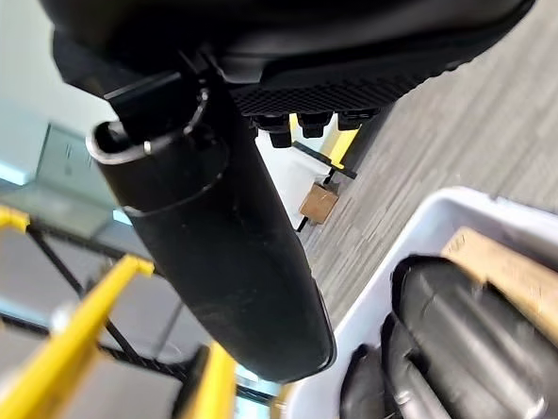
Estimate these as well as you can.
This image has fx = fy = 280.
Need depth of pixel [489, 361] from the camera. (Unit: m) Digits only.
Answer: 0.227
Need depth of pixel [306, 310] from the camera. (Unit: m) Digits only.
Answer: 0.086
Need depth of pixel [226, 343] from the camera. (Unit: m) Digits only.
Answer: 0.087
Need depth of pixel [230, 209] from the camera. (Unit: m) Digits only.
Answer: 0.062
